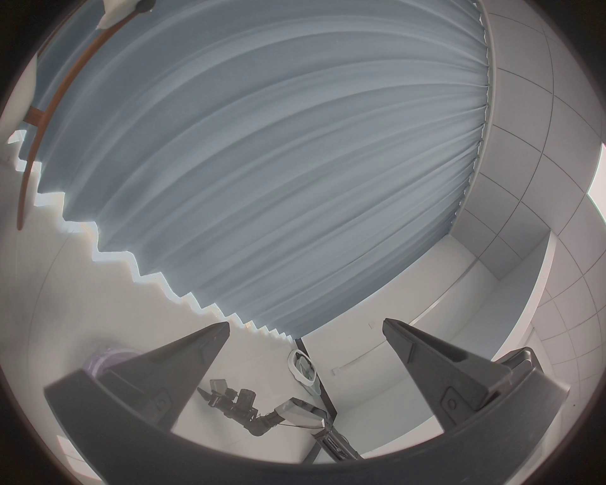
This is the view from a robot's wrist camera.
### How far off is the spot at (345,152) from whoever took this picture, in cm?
~56.6 cm

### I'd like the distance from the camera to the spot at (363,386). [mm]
~1405 mm

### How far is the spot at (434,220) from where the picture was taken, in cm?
~140.2 cm

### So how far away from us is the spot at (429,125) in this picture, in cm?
~62.4 cm

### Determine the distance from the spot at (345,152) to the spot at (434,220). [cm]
~146.7 cm

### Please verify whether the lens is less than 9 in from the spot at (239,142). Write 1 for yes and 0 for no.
0

